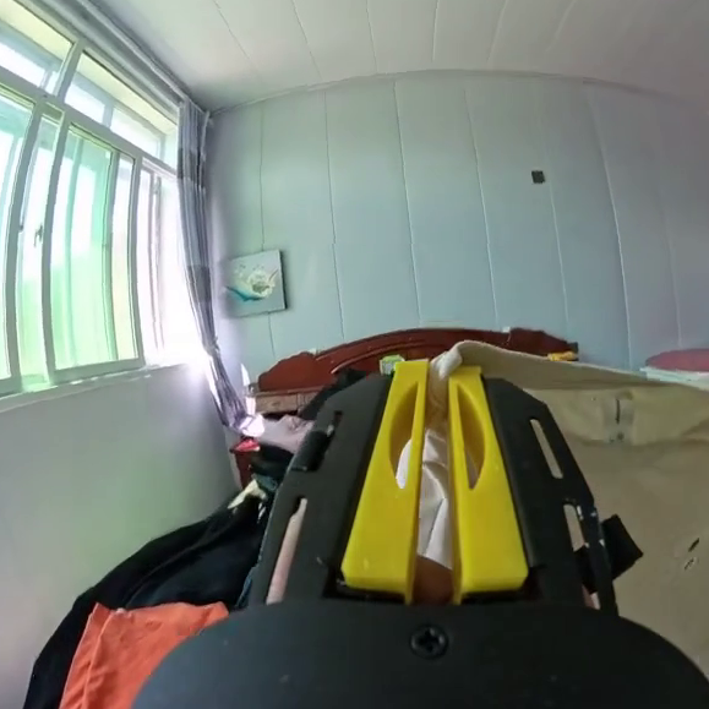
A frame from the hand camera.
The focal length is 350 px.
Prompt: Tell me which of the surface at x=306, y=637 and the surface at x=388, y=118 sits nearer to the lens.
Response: surface at x=306, y=637

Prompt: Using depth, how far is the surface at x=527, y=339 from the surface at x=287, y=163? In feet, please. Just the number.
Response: 7.5

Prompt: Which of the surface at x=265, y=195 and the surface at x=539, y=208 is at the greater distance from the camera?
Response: surface at x=265, y=195

